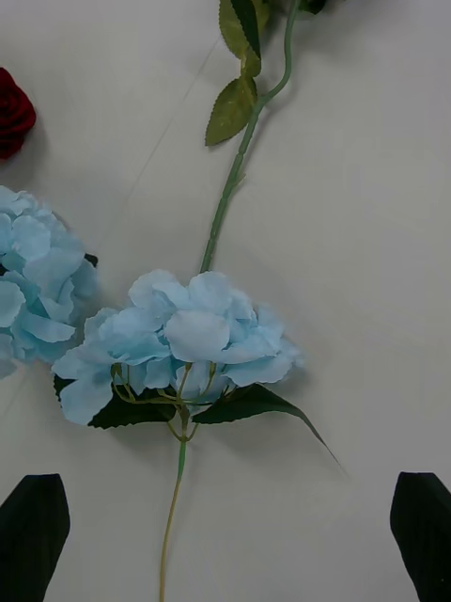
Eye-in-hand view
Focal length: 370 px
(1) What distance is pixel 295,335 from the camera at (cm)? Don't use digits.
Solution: Twenty-seven centimetres.
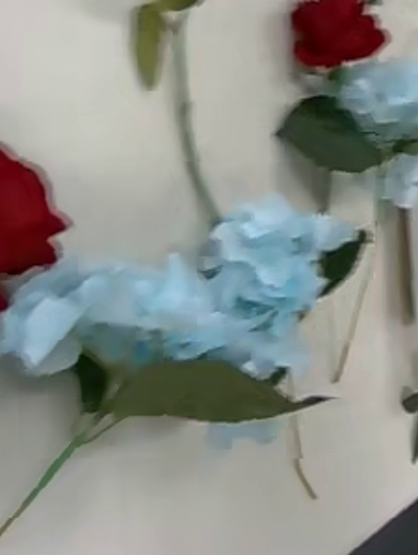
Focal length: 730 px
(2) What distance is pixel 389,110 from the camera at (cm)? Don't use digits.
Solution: Sixty-five centimetres.
